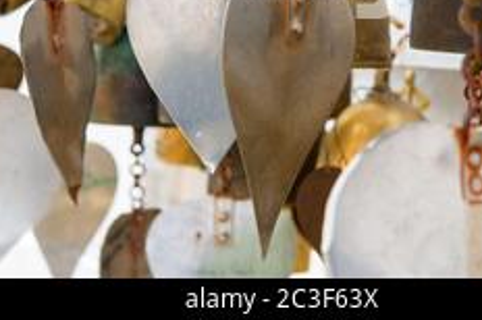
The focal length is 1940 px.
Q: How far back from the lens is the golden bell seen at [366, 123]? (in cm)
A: Approximately 142.2 cm.
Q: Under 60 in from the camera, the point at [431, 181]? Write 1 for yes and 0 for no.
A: 1
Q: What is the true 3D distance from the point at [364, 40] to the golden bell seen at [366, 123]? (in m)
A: Just about 0.123 m.
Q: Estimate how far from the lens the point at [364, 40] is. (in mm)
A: The depth is 1317 mm.
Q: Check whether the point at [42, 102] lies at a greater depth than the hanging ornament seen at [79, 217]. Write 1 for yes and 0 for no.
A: 0
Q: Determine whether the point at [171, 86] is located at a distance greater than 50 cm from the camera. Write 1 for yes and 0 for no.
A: 1
